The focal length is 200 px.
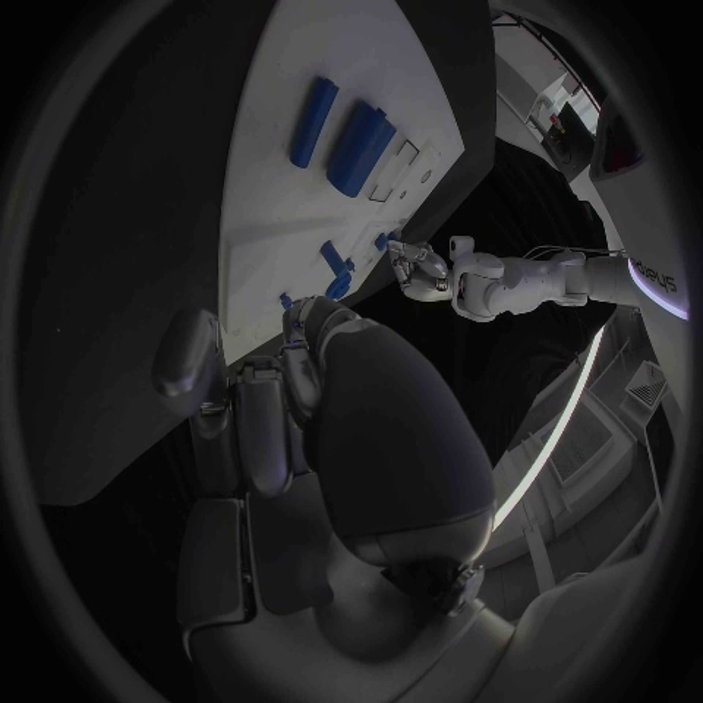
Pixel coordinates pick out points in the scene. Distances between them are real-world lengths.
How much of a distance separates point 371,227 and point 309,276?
0.405ft

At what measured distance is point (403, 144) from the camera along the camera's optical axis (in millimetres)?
153

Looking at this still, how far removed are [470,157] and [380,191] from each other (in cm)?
33.7

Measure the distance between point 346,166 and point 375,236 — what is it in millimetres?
219

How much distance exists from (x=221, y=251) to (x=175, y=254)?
38 mm

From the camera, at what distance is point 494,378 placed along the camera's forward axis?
0.747 metres

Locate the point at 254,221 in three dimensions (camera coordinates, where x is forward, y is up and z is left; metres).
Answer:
(0.136, 0.083, 0.074)

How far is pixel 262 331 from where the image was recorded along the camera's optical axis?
30.2cm

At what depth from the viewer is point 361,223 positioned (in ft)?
0.851

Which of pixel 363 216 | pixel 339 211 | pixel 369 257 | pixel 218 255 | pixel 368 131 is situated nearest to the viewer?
pixel 368 131

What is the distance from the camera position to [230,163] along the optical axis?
0.087 metres

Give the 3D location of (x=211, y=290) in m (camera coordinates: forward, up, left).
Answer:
(0.163, 0.046, 0.131)

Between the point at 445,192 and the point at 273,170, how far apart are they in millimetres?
468

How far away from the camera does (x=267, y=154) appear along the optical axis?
9.9 centimetres

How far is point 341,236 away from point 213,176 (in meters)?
0.167

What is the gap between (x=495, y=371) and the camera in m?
0.745

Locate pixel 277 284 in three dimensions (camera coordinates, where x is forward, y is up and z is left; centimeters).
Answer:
(21.2, 5.9, 7.8)

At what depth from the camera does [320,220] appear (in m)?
0.193

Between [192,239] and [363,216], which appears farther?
[363,216]

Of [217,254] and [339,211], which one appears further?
[339,211]

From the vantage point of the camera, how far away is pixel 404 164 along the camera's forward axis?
17.9 centimetres

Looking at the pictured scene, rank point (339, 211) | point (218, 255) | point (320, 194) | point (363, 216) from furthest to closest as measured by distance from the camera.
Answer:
1. point (363, 216)
2. point (339, 211)
3. point (320, 194)
4. point (218, 255)

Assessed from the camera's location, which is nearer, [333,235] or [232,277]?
[232,277]
